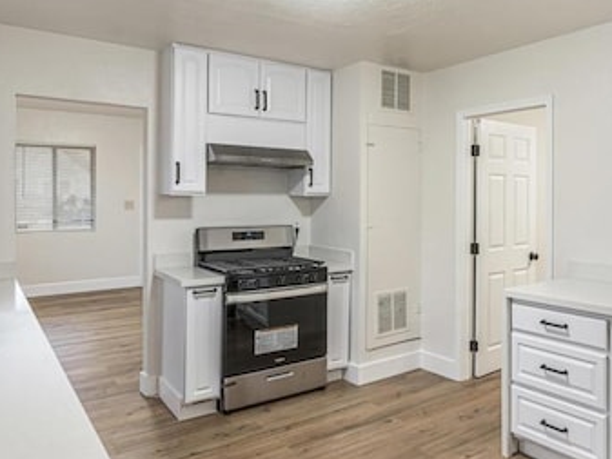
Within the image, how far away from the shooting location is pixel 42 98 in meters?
3.76

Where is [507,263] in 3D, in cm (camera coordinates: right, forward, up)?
(164, 418, -28)

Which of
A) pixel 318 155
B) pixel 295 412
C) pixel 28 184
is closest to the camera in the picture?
pixel 295 412

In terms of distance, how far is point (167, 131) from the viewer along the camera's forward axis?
152 inches

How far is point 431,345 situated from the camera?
14.2 feet

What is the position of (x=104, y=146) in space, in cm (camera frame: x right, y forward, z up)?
(-272, 832, 119)

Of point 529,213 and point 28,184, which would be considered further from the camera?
point 28,184

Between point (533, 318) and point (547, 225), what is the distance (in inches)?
34.6

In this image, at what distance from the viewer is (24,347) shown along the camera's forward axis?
6.26 ft

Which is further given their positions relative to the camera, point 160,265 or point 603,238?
point 160,265

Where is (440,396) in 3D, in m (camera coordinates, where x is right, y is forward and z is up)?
(0.96, 3.78, -1.18)

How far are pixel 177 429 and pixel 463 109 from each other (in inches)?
113

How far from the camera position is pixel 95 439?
1.18 m

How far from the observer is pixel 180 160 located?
3820 millimetres

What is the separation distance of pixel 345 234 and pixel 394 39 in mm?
1544

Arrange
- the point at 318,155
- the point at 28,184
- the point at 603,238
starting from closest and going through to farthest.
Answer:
the point at 603,238 < the point at 318,155 < the point at 28,184

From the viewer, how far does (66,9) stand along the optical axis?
321 cm

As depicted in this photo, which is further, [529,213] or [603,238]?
[529,213]

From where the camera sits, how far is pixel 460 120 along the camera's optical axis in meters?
3.93

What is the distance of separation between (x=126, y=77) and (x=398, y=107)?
75.5 inches

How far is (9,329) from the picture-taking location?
217 centimetres

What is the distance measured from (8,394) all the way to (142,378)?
9.37 ft

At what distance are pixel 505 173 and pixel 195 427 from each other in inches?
112
